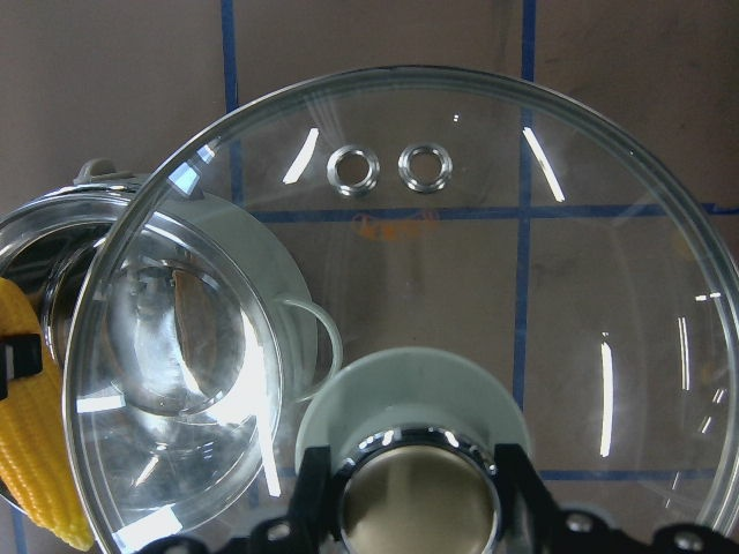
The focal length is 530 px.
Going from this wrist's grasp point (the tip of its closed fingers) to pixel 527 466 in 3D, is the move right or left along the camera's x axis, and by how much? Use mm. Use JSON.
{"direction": "right", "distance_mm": 28}

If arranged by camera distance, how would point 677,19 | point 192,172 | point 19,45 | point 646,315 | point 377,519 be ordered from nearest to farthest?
point 377,519, point 192,172, point 646,315, point 677,19, point 19,45

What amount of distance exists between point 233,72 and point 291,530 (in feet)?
1.337

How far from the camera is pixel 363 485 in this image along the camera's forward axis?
0.425ft

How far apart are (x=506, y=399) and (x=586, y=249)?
0.286 metres

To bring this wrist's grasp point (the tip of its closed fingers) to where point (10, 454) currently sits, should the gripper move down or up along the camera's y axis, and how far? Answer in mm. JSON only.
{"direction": "down", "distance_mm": 38}

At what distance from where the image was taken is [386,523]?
128 millimetres

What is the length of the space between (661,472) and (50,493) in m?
0.422

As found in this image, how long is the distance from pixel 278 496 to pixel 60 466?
135 millimetres

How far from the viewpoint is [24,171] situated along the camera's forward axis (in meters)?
0.463

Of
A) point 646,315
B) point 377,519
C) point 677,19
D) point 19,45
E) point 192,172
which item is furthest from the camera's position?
point 19,45

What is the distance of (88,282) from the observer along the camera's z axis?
0.180 m

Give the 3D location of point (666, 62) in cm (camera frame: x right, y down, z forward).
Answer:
(22.8, -16.6, 41.8)

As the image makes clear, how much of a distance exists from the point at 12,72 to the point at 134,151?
0.403 ft

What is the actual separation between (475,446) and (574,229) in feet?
1.013

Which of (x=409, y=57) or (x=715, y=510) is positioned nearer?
(x=715, y=510)

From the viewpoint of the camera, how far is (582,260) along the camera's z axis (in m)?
0.417

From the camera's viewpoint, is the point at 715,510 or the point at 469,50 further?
the point at 469,50

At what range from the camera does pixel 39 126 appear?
17.93 inches

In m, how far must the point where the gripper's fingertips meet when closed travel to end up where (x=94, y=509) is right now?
0.120

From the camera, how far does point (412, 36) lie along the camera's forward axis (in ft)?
1.398

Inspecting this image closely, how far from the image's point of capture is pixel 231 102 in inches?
17.43

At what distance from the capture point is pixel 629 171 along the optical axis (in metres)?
0.175

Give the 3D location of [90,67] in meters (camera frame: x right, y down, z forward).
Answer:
(-0.239, -0.172, 0.445)

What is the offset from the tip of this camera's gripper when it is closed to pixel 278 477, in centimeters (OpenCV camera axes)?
(-6.0, 4.2, 10.7)

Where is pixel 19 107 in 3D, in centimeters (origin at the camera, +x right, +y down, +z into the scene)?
(-30.6, -14.2, 45.4)

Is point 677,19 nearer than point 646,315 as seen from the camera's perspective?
No
